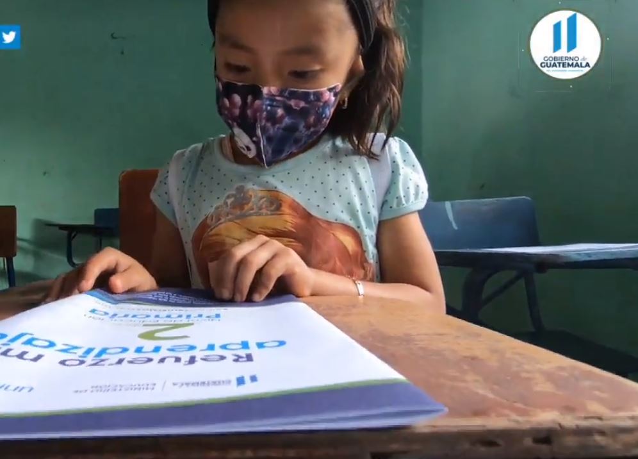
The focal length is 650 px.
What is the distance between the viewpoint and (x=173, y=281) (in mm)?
950

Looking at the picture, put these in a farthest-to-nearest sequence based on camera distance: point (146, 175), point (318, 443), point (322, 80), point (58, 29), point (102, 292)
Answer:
point (58, 29)
point (146, 175)
point (322, 80)
point (102, 292)
point (318, 443)

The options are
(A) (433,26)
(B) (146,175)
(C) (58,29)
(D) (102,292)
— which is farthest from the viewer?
(C) (58,29)

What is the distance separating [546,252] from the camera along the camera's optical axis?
1.19 meters

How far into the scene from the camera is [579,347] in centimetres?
133

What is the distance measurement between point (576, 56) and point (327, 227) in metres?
1.59

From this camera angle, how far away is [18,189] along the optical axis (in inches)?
125

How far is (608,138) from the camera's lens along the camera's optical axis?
1.98 metres

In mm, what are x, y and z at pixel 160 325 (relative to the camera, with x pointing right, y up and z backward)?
(-98, -60, -400)

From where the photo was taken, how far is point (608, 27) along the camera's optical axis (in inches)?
80.7

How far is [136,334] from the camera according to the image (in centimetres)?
37

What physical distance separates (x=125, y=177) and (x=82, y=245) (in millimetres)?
2086

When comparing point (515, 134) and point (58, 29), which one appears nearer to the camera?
point (515, 134)

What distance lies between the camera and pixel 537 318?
6.52 ft

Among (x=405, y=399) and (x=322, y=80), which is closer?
(x=405, y=399)

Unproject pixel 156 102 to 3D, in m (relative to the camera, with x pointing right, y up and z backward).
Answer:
(-0.80, 0.62, -3.18)

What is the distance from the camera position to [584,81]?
2.06 meters

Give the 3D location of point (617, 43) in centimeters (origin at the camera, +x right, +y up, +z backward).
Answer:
(94, 59, -203)

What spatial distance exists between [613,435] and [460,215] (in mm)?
1617

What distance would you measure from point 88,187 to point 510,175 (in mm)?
2062

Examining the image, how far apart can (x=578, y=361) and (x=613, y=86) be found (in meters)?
1.93

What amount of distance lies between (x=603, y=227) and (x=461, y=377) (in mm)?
1888

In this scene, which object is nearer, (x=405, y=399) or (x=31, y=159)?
(x=405, y=399)
